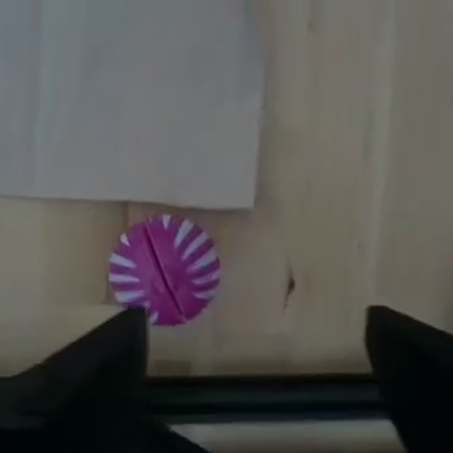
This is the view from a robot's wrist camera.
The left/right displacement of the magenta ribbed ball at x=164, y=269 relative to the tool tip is 36 mm to the left.
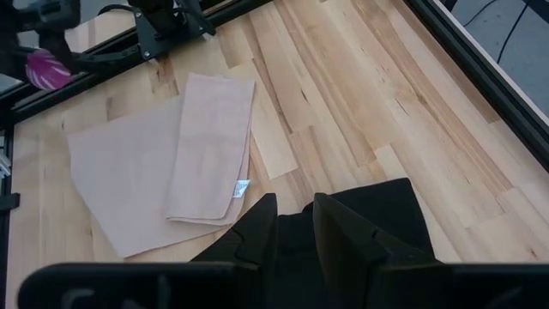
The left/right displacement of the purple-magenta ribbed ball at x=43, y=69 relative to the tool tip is 317 mm to the left.
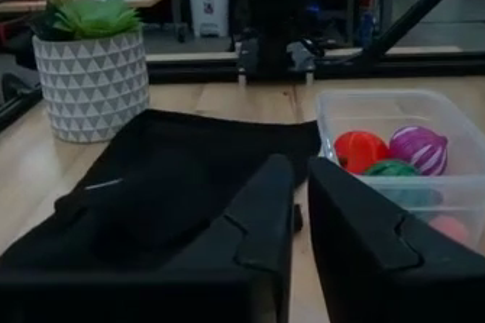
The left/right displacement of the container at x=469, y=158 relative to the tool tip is 152 mm to the right.
